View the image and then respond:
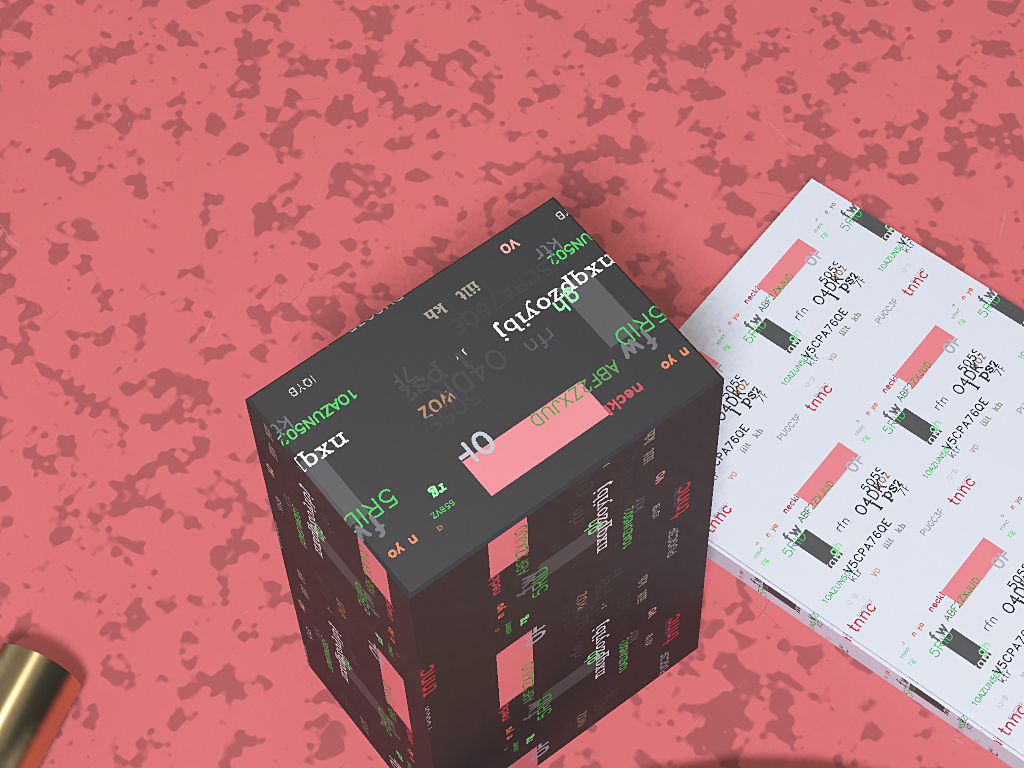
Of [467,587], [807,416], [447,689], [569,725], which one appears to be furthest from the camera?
[807,416]

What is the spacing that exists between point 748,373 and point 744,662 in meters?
0.09

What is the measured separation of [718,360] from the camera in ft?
2.54

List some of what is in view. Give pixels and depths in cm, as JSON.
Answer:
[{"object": "box", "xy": [495, 500], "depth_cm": 58.5}]

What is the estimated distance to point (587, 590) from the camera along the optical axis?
2.113 feet

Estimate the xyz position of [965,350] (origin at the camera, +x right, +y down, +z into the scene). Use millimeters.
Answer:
(138, -10, 774)

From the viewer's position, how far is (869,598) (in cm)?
73.5

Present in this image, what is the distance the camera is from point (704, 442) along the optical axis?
622mm

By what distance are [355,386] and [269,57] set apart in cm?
27.3

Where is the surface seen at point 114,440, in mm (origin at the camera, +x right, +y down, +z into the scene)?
(-121, 17, 777)

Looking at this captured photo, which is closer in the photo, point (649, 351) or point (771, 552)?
point (649, 351)

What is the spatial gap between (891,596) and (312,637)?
0.549 feet

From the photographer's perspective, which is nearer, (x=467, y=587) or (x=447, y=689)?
(x=467, y=587)

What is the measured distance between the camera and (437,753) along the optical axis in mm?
660

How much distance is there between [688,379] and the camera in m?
0.60

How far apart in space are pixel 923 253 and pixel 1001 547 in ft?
0.34

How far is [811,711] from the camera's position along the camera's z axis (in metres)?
0.73

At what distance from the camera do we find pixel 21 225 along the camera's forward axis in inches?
32.15
